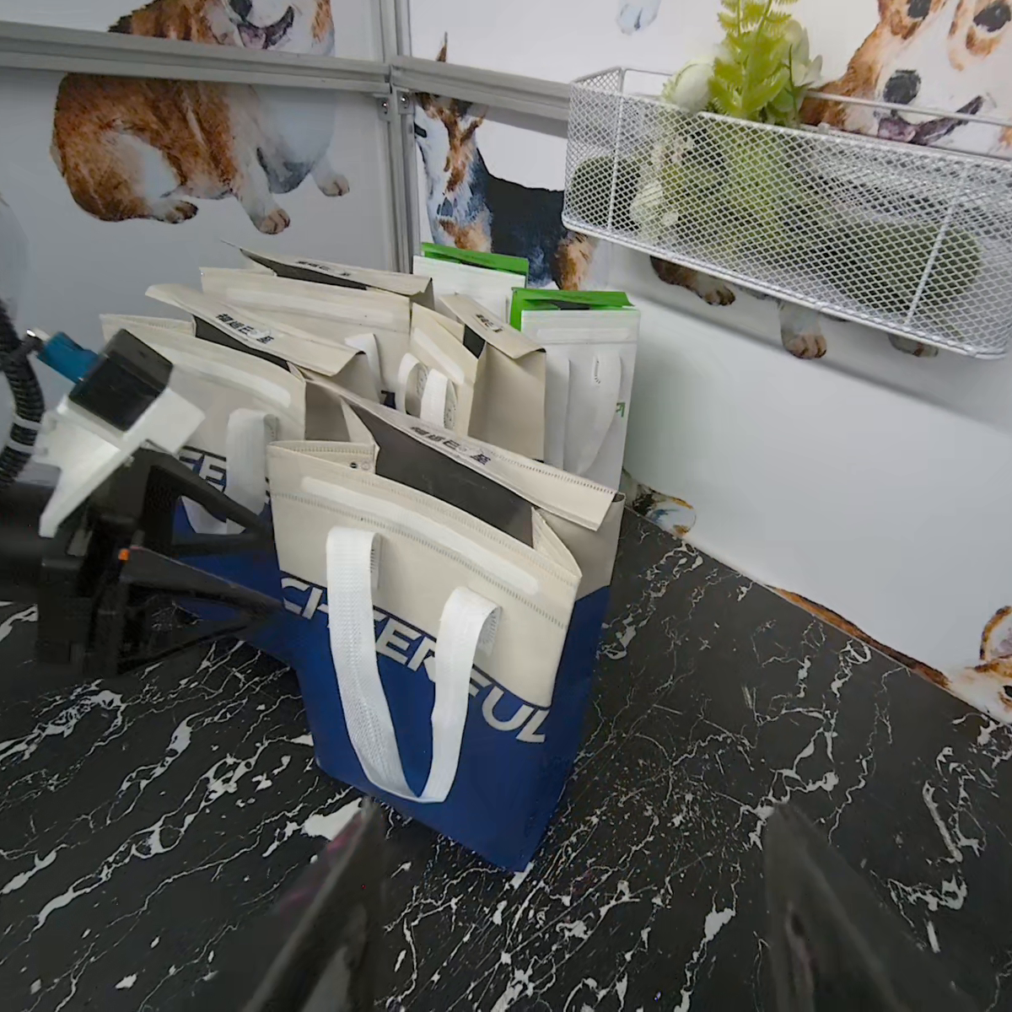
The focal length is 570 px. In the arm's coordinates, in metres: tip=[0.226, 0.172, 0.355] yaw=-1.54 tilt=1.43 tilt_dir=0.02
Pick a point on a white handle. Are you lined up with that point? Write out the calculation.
White handle: at (362, 665)
Where the gripper would land if lowered vertically: below the picture
Gap right in the picture ≈ -0.106 m
Gap up in the picture ≈ 0.157 m
Picture right, in the arm's axes = (cos(yaw), sin(yaw)) = (cos(-1.54), sin(-1.54)) = (0.031, -1.000)
Picture up, in the arm's axes = (-sin(yaw), cos(yaw)) = (1.000, 0.031)
Move = gap right × picture right + gap up × picture up = -0.106 × (0.031, -1.000) + 0.157 × (1.000, 0.031) = (0.154, 0.111) m
Target = tip + move = (0.226, 0.172) + (0.154, 0.111) = (0.380, 0.283) m
Distance to move = √(0.154² + 0.111²) = 0.190 m
Lined up (within 0.02 m)? 0.190 ≥ 0.02, so no
